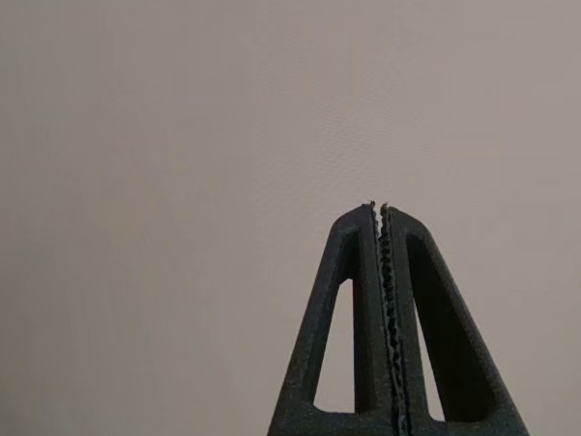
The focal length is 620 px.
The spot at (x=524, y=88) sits forty-four centimetres from the camera.
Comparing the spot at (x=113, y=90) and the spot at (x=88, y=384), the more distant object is the spot at (x=88, y=384).
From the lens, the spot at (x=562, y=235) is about fifty-one centimetres away.
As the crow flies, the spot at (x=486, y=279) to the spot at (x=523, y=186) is ten centimetres.
